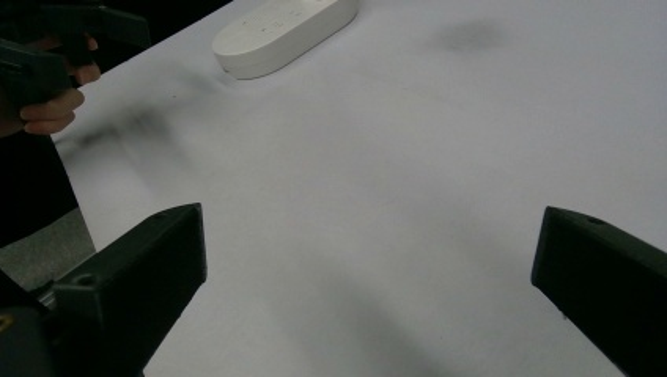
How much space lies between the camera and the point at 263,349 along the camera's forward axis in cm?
17.6

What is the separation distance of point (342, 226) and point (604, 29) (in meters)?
0.25

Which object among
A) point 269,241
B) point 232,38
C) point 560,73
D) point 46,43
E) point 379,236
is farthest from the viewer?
point 232,38

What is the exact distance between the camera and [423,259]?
0.597 ft

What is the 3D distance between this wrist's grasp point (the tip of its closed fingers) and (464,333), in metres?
0.09

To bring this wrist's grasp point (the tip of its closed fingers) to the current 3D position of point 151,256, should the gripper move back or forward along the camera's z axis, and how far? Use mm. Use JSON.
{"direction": "back", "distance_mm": 43}

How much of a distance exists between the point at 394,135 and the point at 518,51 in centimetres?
12.8

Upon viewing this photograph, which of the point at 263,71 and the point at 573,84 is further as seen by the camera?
the point at 263,71

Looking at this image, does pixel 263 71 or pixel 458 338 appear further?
pixel 263 71

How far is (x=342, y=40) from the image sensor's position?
0.37m

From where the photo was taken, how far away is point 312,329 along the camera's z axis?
175 mm

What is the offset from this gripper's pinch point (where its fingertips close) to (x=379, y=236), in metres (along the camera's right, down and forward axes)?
(0.018, 0.021, 0.086)

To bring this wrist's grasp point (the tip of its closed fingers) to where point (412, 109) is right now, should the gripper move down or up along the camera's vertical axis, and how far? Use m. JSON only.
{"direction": "up", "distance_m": 0.067}

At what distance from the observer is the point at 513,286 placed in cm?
16.1

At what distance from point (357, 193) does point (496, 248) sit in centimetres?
8.8

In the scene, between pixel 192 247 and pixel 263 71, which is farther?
pixel 263 71

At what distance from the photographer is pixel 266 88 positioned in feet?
1.13

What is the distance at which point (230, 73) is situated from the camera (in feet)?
1.20

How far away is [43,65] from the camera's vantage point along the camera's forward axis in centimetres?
21.6

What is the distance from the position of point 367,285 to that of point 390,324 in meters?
0.02

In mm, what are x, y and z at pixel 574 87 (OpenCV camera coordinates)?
(164, -69, 230)

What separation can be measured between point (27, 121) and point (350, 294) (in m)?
0.32

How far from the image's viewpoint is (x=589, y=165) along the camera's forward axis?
189 mm

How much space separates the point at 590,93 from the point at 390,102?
0.437ft

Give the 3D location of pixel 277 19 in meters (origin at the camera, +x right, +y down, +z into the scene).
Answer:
(-0.060, -0.183, 0.369)

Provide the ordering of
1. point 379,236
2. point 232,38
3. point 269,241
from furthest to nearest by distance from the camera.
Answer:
point 232,38 > point 269,241 > point 379,236

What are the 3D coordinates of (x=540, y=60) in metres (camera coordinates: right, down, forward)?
(0.157, -0.097, 0.256)
